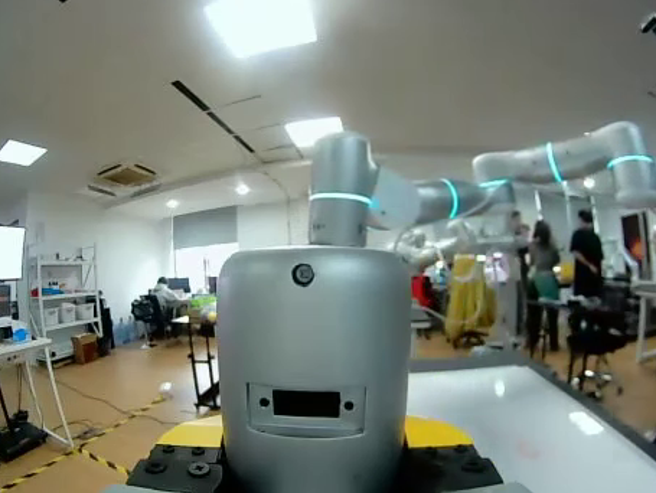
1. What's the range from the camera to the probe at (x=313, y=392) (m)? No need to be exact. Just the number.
0.06
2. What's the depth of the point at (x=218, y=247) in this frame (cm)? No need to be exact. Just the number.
529
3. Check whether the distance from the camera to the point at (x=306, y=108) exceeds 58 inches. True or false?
true
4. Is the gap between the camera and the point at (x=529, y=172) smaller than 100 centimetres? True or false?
true
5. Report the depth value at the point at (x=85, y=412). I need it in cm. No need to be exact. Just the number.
162
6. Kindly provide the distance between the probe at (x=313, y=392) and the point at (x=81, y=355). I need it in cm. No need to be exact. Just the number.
465
